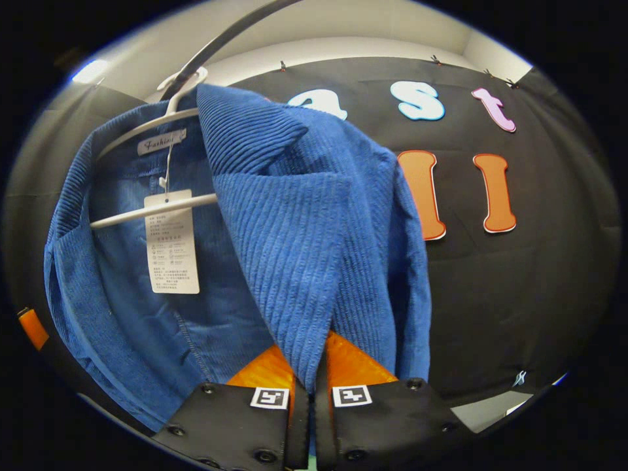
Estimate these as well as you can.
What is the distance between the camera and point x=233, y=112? 9.0 centimeters
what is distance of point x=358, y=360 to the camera 8.7 centimeters
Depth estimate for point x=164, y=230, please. 13.6 centimeters
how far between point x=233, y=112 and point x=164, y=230 11.4 centimeters
